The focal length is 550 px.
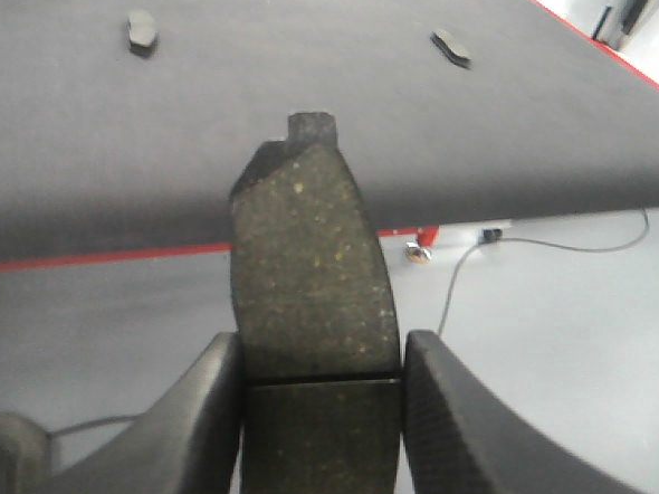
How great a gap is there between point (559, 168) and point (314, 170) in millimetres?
656

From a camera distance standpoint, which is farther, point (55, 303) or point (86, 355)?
point (55, 303)

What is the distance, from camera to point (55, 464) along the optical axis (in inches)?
43.23

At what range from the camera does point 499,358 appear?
1.536m

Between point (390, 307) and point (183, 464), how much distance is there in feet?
0.185

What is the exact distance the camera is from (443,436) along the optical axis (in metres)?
0.089

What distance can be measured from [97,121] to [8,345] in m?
0.919

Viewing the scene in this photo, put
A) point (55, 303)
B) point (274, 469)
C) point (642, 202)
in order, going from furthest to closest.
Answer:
point (55, 303) → point (642, 202) → point (274, 469)

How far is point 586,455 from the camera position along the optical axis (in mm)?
1375

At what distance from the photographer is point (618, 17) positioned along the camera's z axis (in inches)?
70.06

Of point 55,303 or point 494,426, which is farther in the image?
point 55,303

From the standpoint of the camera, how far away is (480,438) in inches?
3.05

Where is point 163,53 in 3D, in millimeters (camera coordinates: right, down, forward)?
(-214, -251, 707)

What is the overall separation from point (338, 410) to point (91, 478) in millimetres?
55

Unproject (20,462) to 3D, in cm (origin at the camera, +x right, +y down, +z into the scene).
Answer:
(-58.2, 40.5, 105.5)

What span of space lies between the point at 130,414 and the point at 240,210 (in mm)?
1203

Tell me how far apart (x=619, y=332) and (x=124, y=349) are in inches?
55.67

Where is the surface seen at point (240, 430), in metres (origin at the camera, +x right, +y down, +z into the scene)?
(-0.018, 0.038, 0.115)

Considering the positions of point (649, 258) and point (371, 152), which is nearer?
point (371, 152)

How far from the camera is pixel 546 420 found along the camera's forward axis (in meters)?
1.416

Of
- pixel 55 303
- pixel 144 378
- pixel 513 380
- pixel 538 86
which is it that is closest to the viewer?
pixel 538 86

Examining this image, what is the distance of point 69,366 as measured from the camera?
1.262 m

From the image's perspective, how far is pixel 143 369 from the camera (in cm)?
128.8
